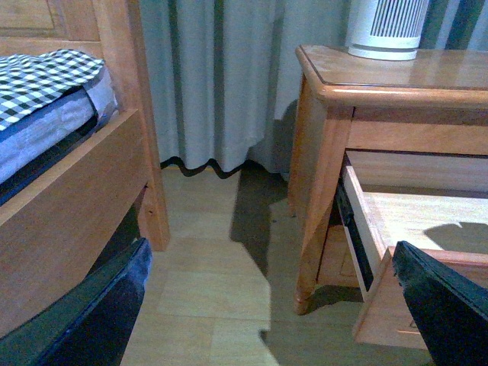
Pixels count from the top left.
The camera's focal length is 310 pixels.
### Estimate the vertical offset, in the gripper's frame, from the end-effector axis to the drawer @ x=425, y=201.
down: 166 mm

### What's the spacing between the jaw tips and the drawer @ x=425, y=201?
approximately 419 mm

